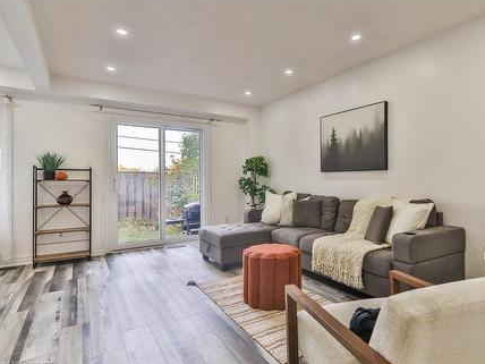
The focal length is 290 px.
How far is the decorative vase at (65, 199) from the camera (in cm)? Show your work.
Edges: (56, 198), (73, 198)
True size ≈ 22.5 cm
Size in the image = 73 − 56 = 17 px
Depth = focal length × true size ÷ size in the image = 290 × 22.5 ÷ 17 = 383.8 cm
